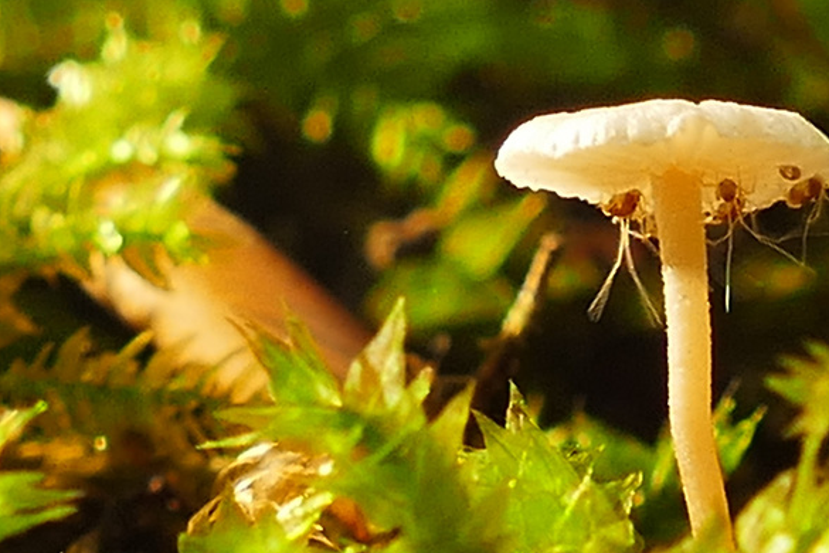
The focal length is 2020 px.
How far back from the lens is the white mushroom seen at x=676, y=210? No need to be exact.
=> ~6 cm
